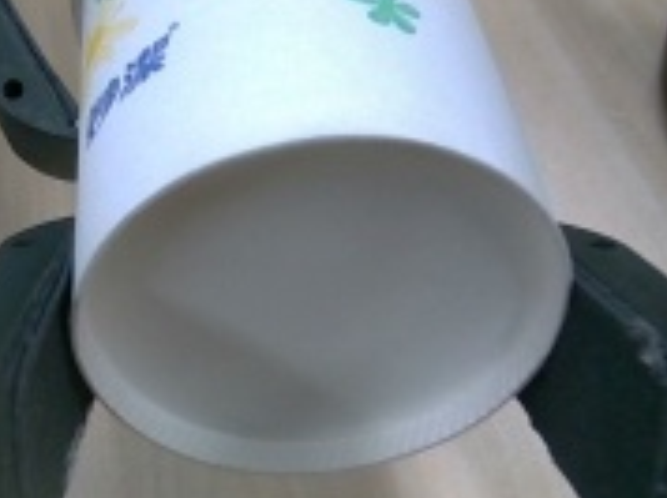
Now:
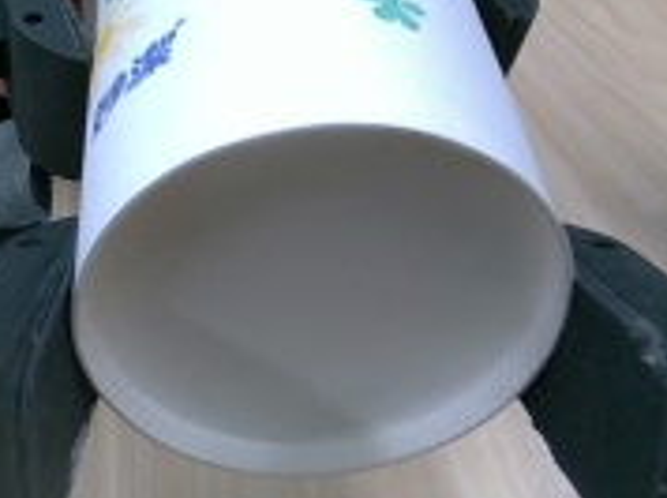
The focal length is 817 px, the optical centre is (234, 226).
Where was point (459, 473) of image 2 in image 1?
hidden
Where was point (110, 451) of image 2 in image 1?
hidden
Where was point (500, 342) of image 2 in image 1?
moved
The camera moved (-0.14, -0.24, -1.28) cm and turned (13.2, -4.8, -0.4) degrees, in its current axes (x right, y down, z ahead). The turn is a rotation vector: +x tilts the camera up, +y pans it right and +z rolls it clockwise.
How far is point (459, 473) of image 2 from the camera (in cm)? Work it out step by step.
In image 1: hidden, so can't triangulate
Depth by eye ≈ 20.5 cm
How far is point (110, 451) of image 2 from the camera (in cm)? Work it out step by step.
In image 1: hidden, so can't triangulate
Depth by eye ≈ 24.4 cm
